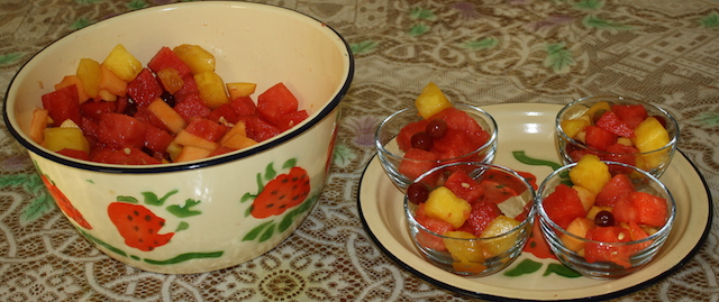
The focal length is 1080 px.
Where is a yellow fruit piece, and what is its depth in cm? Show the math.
Position in the image: (652, 142)
Endpoints: (646, 118), (657, 166)
Span in the image = √((657 - 646)² + (166 - 118)²) = 49 px
Physical span ≈ 4.0 cm
Depth = focal length × physical span / span in the image = 1080 × 4.0 / 49 = 88.2 cm
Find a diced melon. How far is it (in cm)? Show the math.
Position in the image: (447, 207)
Endpoints: (427, 198), (467, 217)
Span in the image = √((467 - 427)² + (217 - 198)²) = 44 px
Physical span ≈ 3.3 cm
Depth = focal length × physical span / span in the image = 1080 × 3.3 / 44 = 81.0 cm
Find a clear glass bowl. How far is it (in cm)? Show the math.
Position in the image: (615, 250)
Endpoints: (543, 235), (672, 225)
Span in the image = √((672 - 543)² + (235 - 225)²) = 129 px
Physical span ≈ 9.3 cm
Depth = focal length × physical span / span in the image = 1080 × 9.3 / 129 = 77.9 cm
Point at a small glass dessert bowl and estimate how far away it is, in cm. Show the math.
Position in the image: (604, 217)
Endpoints: (537, 204), (671, 228)
Span in the image = √((671 - 537)² + (228 - 204)²) = 136 px
Physical span ≈ 9.9 cm
Depth = focal length × physical span / span in the image = 1080 × 9.9 / 136 = 78.6 cm
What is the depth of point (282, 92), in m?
0.932
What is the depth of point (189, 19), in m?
0.966
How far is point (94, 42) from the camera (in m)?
0.931
